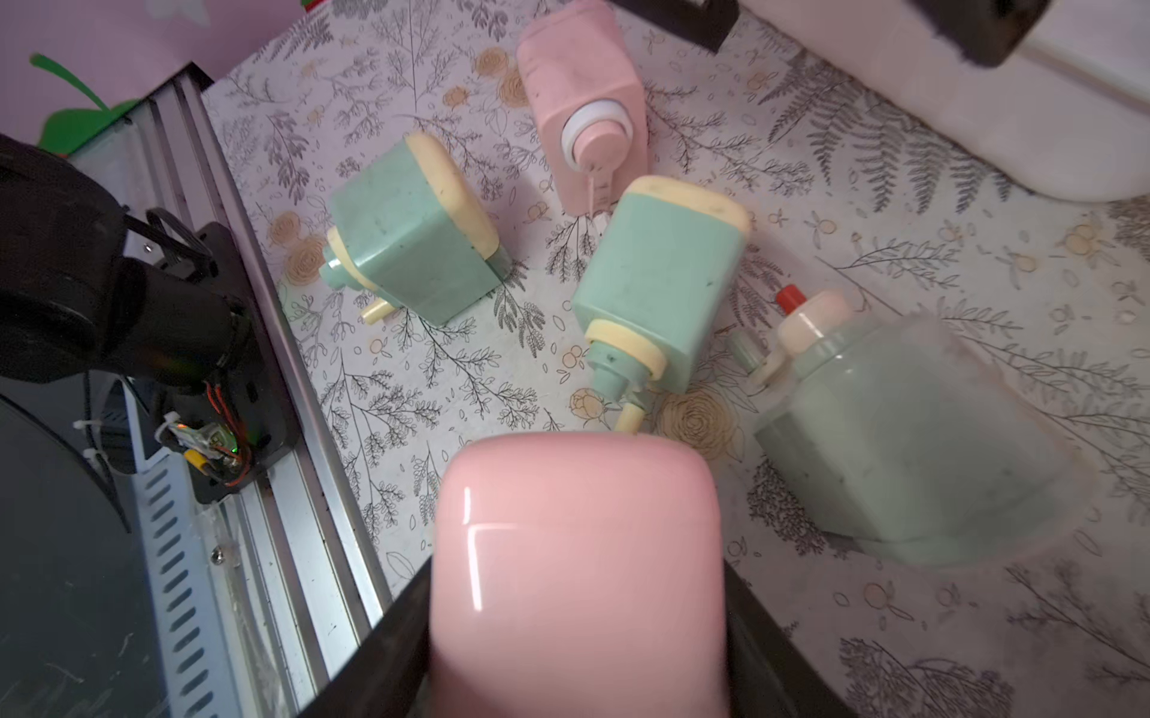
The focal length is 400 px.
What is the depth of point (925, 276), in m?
0.207
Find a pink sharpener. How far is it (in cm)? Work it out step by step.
Position in the image: (578, 528)
Endpoints: (431, 574), (723, 574)
Size in pixels = 723 - 431 = 292 px
Real size ≈ 5.2 cm
Depth = focal length × real size / size in pixels = 400 × 5.2 / 292 = 7.1 cm
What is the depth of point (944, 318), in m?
0.199
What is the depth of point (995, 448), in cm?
10.8
